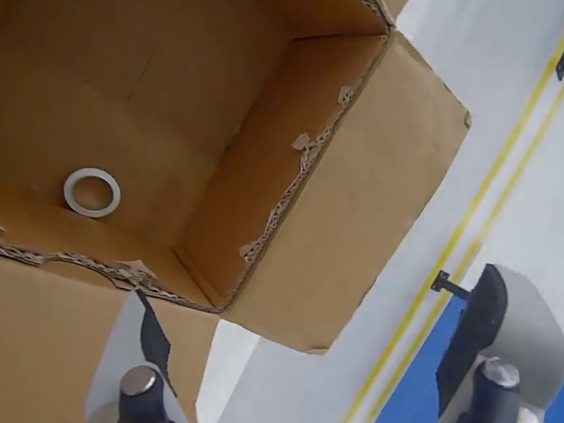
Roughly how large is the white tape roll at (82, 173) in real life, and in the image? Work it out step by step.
Physical span ≈ 4.8 cm
Opposite edges: (92, 168), (92, 217)
Apparent span = 217 − 168 = 49 px
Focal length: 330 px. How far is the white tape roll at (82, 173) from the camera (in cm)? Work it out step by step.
Distance from the camera = focal length × physical span / apparent span = 330 × 4.8 / 49 = 32.3 cm
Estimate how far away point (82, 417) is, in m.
0.21
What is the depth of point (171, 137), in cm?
35.8
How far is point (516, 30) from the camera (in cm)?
149.4
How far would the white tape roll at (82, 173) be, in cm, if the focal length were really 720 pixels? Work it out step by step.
Distance from the camera = focal length × physical span / apparent span = 720 × 4.8 / 49 = 70.5 cm
